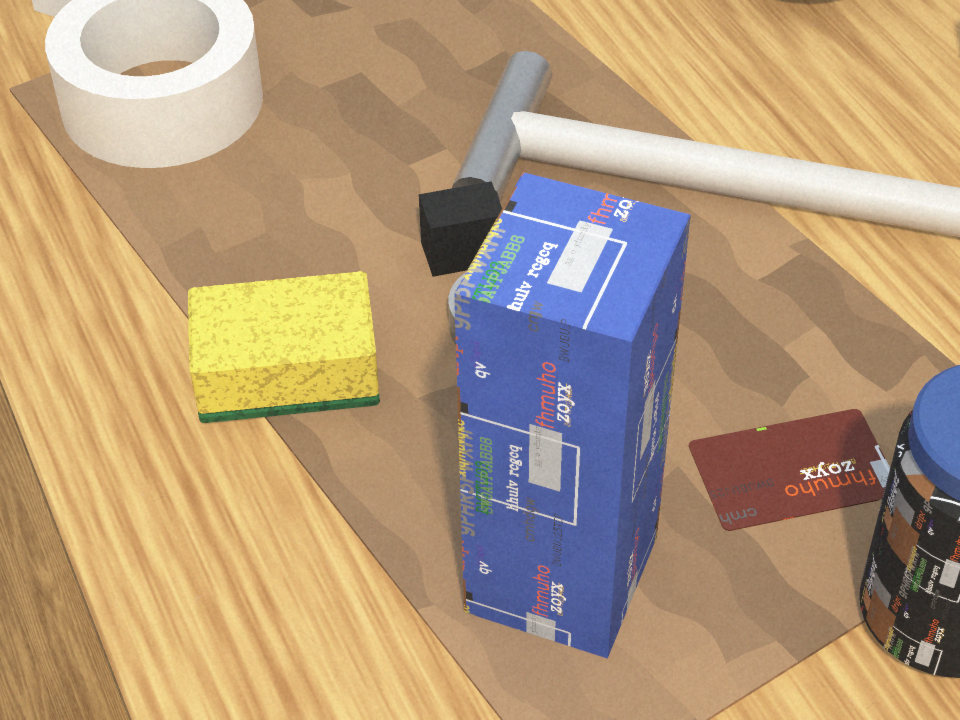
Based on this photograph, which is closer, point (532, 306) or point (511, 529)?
point (532, 306)

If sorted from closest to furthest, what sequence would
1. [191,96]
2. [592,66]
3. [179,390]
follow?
[179,390]
[191,96]
[592,66]

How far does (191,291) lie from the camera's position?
0.84m

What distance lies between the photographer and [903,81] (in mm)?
1009

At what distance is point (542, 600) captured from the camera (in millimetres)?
732

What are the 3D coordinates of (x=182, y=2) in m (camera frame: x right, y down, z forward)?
(-0.168, -0.202, 0.993)

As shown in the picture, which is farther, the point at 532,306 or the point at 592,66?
the point at 592,66

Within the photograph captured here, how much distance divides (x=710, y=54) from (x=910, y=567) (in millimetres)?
423

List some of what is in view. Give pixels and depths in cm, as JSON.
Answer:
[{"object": "box", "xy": [565, 406], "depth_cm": 63.8}, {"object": "hammer", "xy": [686, 161], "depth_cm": 92.7}]

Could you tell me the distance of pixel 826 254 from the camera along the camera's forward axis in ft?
2.99

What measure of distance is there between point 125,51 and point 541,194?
44.1 cm

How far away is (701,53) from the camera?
3.375ft

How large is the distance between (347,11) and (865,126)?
31.4 cm

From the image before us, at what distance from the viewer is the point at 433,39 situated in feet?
3.40

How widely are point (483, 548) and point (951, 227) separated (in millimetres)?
335

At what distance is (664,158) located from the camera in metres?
0.93

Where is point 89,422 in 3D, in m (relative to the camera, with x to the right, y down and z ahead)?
(-0.187, 0.030, 0.841)

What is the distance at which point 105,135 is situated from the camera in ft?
3.12
